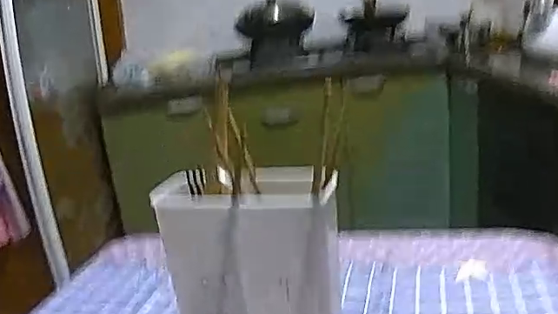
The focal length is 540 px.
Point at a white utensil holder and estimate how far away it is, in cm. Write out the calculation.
Pixel: (253, 264)
Opposite edges: (170, 275), (339, 269)
Size in the image = √((339 − 170)² + (275 − 269)²) = 169 px
Real size ≈ 14.2 cm
Depth = focal length × real size ÷ size in the image = 540 × 14.2 ÷ 169 = 45.4 cm
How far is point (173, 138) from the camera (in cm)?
189.6
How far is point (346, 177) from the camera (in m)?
1.998
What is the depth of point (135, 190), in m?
1.959
